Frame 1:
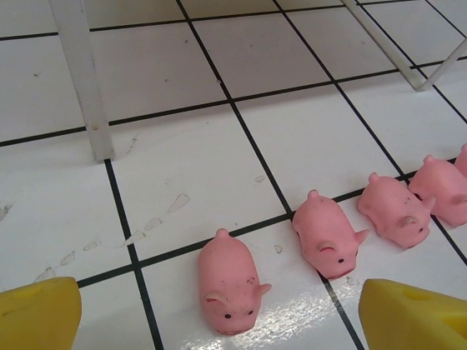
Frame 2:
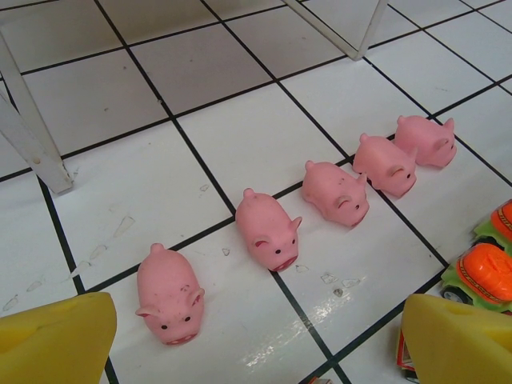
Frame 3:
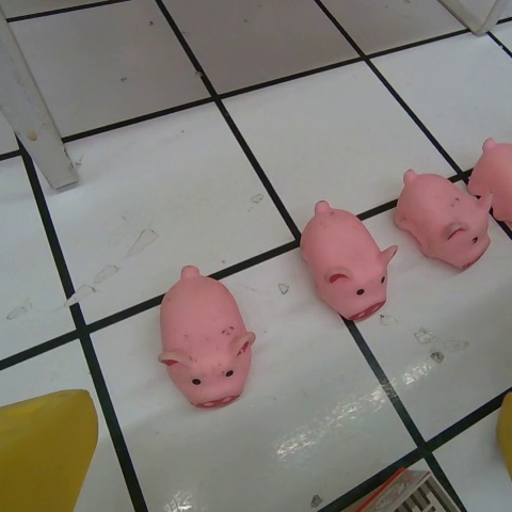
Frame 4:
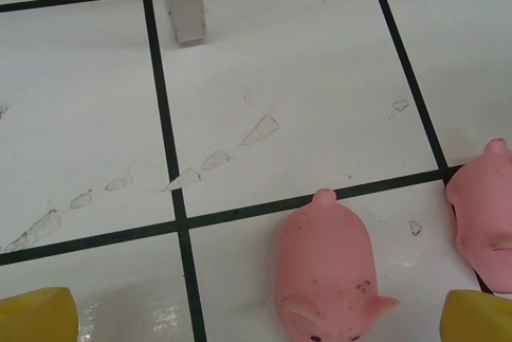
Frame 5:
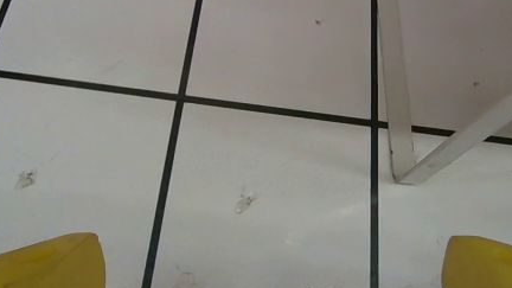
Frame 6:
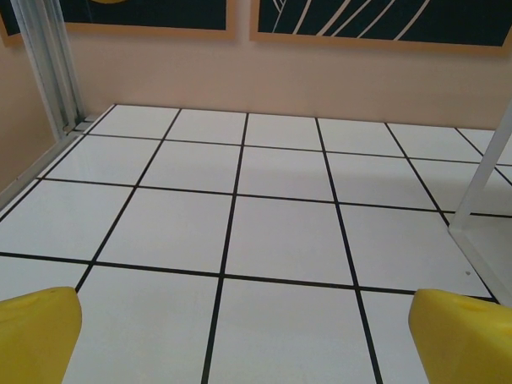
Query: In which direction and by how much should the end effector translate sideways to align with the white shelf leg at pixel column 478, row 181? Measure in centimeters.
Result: 19.0 centimetres to the right
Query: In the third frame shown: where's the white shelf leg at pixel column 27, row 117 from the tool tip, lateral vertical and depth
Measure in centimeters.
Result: 10.1 centimetres to the left, 5.0 centimetres up, 9.5 centimetres forward
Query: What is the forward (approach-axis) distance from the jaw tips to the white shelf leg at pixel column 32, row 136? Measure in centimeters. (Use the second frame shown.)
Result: approximately 8.9 centimetres
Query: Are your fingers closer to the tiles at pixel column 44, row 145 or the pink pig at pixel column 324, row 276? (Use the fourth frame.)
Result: the pink pig
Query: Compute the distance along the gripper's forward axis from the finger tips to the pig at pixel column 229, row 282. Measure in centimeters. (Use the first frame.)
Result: approximately 5.0 centimetres
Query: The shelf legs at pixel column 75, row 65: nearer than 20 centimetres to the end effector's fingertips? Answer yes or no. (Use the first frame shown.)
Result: yes
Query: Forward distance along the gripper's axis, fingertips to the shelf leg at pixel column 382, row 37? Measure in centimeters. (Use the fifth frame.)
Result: approximately 18.0 centimetres
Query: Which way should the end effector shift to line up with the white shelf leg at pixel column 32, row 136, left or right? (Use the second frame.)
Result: left
